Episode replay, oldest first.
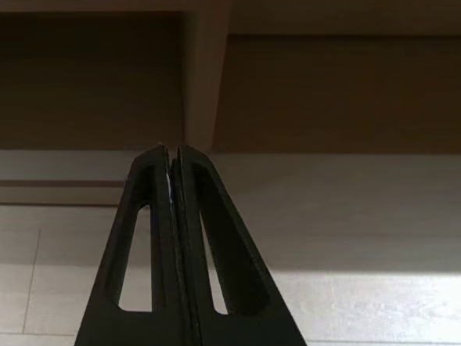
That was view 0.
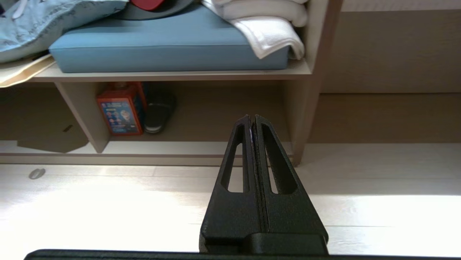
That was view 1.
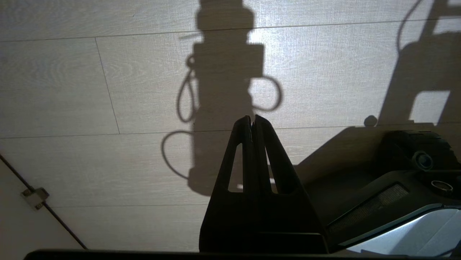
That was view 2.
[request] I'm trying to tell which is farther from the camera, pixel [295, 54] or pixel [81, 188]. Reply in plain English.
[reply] Of the pair pixel [295, 54] and pixel [81, 188], the one farther out is pixel [81, 188].
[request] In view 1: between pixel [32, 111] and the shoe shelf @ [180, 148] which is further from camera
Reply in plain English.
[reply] For pixel [32, 111] versus the shoe shelf @ [180, 148], the deeper object is pixel [32, 111].
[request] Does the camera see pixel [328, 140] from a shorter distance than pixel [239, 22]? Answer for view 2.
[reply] No.
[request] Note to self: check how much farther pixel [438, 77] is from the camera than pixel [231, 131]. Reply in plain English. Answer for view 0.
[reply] Taking pixel [231, 131] as the reference, pixel [438, 77] is farther away by 16.7 centimeters.
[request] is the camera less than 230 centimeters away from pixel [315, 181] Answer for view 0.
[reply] Yes.
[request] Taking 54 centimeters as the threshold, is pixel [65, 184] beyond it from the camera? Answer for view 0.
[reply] Yes.
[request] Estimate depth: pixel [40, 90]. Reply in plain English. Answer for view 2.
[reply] In camera coordinates, pixel [40, 90] has a depth of 47.6 centimeters.
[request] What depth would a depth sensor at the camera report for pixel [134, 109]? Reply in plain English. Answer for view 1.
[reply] Pixel [134, 109] has a depth from the camera of 94.4 centimeters.
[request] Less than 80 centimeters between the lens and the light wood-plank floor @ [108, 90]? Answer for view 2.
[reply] Yes.
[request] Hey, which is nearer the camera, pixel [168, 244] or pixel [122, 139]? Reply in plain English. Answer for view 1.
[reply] Of pixel [168, 244] and pixel [122, 139], nearest the camera position is pixel [168, 244].
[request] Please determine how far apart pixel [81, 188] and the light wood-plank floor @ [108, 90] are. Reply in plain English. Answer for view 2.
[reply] A straight line from pixel [81, 188] to the light wood-plank floor @ [108, 90] would be 27.5 centimeters long.
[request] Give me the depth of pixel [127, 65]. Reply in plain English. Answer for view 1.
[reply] Pixel [127, 65] has a depth from the camera of 70.9 centimeters.
